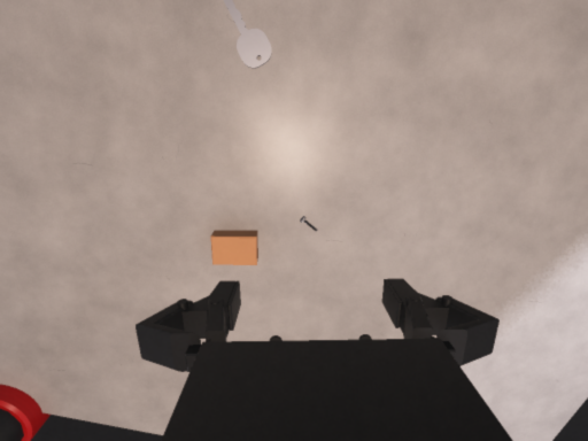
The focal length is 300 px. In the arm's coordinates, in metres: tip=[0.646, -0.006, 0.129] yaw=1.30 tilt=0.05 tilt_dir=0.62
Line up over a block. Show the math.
Block: pixel (234, 247)
Spot straight below the gripper: (297, 216)
Offset right in the image ≈ -0.062 m
Offset up in the image ≈ -0.023 m
Image right, in the arm's axes = (cos(yaw), sin(yaw)) = (cos(1.30), sin(1.30)) = (0.267, 0.964)
Image up, in the arm's axes = (-sin(yaw), cos(yaw)) = (-0.964, 0.267)
Move = offset right · image right + offset up · image up = -0.062 · (0.267, 0.964) + (-0.023) · (-0.964, 0.267) = (0.006, -0.066) m
New position = tip + move = (0.646, -0.006) + (0.006, -0.066) = (0.652, -0.072) m
Length of the move = √(0.006² + (-0.066)²) = 0.066 m
Already lined up (within 0.02 m)? 0.066 ≥ 0.02, so no
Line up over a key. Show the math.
Key: pixel (249, 40)
Spot straight below the gripper: (297, 216)
Offset right in the image ≈ -0.038 m
Offset up in the image ≈ 0.152 m
Image right, in the arm's axes = (cos(yaw), sin(yaw)) = (cos(1.30), sin(1.30)) = (0.267, 0.964)
Image up, in the arm's axes = (-sin(yaw), cos(yaw)) = (-0.964, 0.267)
Move = offset right · image right + offset up · image up = -0.038 · (0.267, 0.964) + 0.152 · (-0.964, 0.267) = (-0.157, 0.004) m
New position = tip + move = (0.646, -0.006) + (-0.157, 0.004) = (0.489, -0.002) m
Length of the move = √((-0.157)² + 0.004²) = 0.157 m
Already lined up (within 0.02 m)? 0.157 ≥ 0.02, so no
